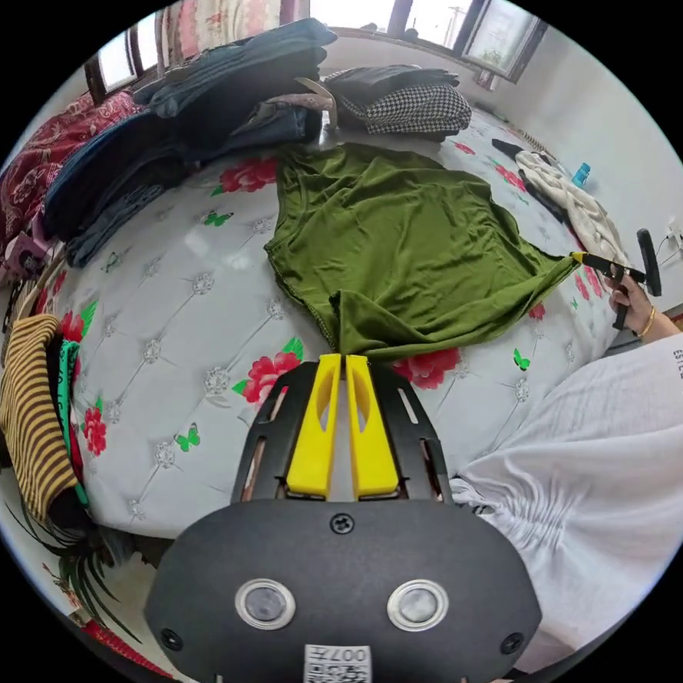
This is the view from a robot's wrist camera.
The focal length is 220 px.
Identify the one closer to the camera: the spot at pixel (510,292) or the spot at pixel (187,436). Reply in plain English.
The nearer to the camera, of the spot at pixel (510,292) and the spot at pixel (187,436), is the spot at pixel (187,436).
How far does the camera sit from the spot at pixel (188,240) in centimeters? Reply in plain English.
The spot at pixel (188,240) sits 31.3 cm from the camera.
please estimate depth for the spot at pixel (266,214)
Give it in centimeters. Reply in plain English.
Measured from the camera, the spot at pixel (266,214) is 33.6 cm away.
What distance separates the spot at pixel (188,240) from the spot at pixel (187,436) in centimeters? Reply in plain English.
The distance separating the spot at pixel (188,240) and the spot at pixel (187,436) is roughly 32.7 cm.
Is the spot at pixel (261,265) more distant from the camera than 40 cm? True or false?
False.
